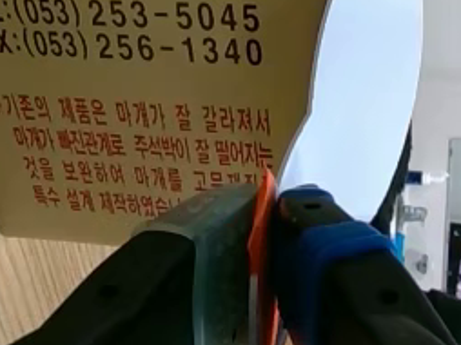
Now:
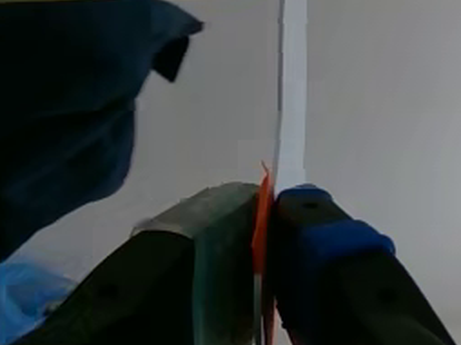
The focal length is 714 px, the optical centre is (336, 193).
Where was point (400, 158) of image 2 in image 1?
out of view
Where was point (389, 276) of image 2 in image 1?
on the gripper
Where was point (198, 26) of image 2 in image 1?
out of view
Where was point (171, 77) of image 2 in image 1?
out of view
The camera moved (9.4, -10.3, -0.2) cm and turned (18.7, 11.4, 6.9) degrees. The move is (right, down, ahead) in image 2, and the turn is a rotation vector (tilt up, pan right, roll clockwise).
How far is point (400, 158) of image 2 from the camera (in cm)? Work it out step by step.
Same point in image 1: out of view, so can't triangulate
Depth ≈ 157.8 cm
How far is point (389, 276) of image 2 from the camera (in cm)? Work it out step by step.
Same point in image 1: it moves with the camera, so can't triangulate
Depth ≈ 9.4 cm
